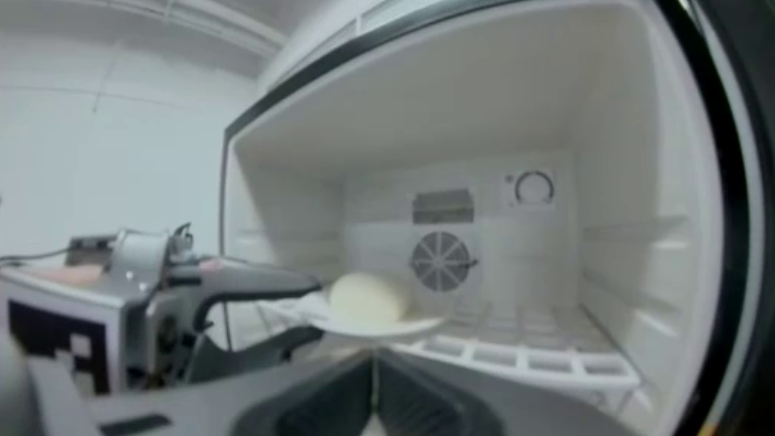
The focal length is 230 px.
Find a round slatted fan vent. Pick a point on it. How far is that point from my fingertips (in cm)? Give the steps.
Where the fingertips would meet: at (358, 349), depth ≈ 10.7 cm
Round slatted fan vent: at (440, 261), depth ≈ 29.6 cm
Ahead = object depth − fingertip depth = 29.6 − 10.7 = 18.9 cm
Right of the fingertips ≈ 9.7 cm
Down from the fingertips ≈ -2.7 cm
Distance = √(ahead² + right² + down²) = √(18.9² + 9.7² + (-2.7)²) = 21.4 cm
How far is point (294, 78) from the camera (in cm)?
16.0
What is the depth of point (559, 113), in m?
0.146
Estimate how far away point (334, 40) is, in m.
1.144
